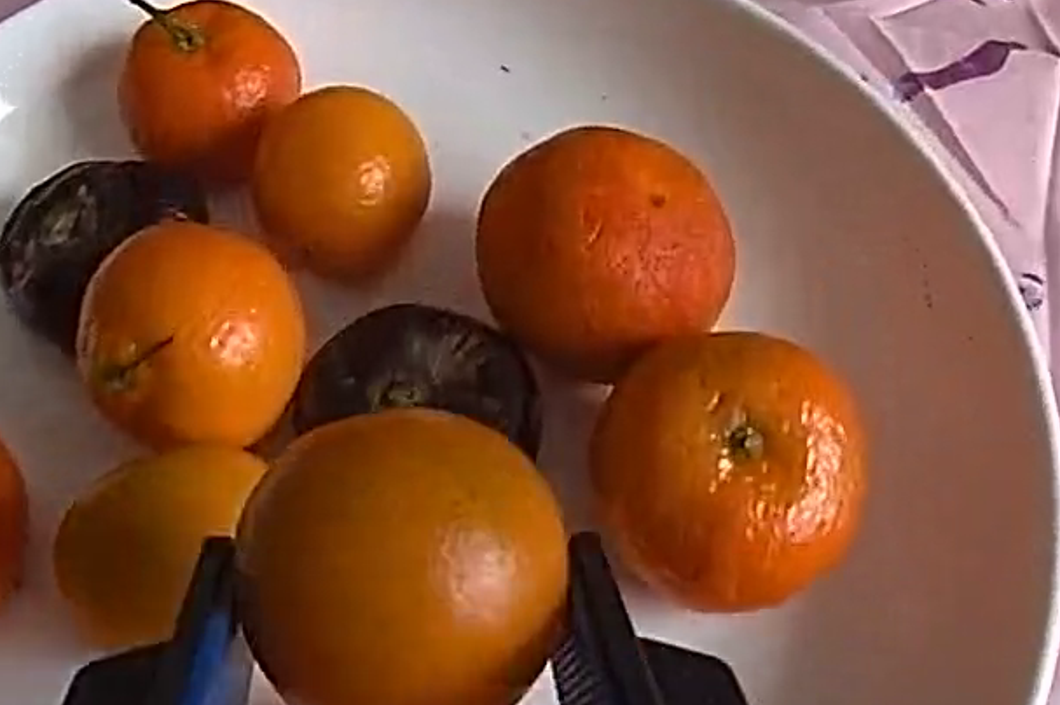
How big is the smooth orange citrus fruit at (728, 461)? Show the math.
Real size ≈ 4.2 cm
Edge pixels: (728, 332), (728, 609)
Size in pixels = 609 - 332 = 277 px
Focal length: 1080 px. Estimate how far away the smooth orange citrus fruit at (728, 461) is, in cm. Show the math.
Distance = focal length * real size / size in pixels = 1080 * 4.2 / 277 = 16.4 cm
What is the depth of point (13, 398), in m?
0.21
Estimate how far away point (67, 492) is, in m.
0.20
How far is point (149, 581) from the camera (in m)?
0.15
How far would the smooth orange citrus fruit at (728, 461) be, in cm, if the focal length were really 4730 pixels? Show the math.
Distance = focal length * real size / size in pixels = 4730 * 4.2 / 277 = 71.7 cm
